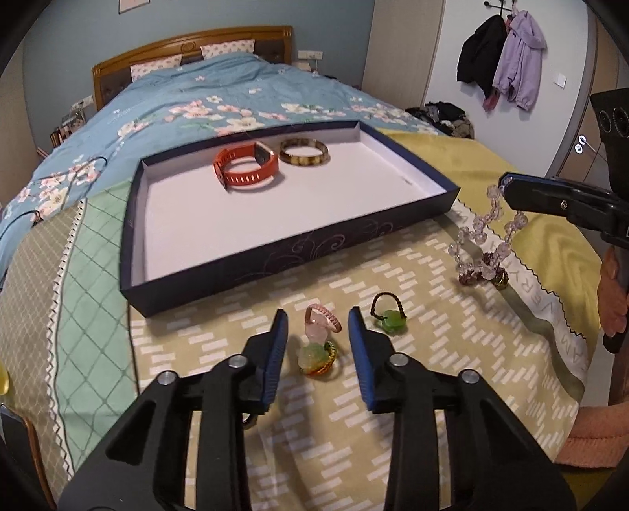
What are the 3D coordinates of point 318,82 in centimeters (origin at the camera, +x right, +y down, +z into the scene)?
(0.5, -91.7, 107.1)

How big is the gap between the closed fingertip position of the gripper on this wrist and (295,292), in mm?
29

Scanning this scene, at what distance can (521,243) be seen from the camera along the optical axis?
21.3cm

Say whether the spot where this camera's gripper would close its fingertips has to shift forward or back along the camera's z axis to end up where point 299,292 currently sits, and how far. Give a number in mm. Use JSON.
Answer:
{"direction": "forward", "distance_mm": 24}

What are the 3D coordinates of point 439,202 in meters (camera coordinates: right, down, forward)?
(0.116, -0.048, 0.206)

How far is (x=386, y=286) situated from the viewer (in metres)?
0.164

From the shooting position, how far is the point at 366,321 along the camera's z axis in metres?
0.145

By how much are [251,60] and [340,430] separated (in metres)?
2.009

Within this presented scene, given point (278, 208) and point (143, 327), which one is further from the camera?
point (278, 208)

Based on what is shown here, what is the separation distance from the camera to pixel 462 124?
1282 millimetres

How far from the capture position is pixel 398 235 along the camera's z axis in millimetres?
201

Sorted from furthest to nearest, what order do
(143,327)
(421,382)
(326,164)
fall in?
1. (326,164)
2. (143,327)
3. (421,382)

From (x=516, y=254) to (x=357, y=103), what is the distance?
0.909 m

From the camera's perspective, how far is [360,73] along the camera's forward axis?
6.872 ft

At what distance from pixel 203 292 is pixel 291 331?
0.060m

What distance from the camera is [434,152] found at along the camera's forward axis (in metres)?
0.346

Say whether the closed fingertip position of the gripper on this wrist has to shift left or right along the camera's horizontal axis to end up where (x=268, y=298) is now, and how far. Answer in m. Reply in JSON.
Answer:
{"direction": "left", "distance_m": 0.031}

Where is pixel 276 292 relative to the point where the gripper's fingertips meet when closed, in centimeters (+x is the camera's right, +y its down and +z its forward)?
(-2.6, -0.9, 2.2)

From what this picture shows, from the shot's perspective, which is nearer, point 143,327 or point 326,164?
point 143,327

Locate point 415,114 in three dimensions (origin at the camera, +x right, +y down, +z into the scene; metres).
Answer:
(0.724, -1.020, 1.473)

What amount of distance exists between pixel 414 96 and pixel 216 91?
1.696 metres

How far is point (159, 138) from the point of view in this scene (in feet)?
1.319

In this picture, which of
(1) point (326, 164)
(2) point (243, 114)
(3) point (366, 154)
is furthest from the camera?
(2) point (243, 114)

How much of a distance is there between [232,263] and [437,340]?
138 millimetres

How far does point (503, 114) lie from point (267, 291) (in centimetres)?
180.5

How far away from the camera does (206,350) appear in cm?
12.0
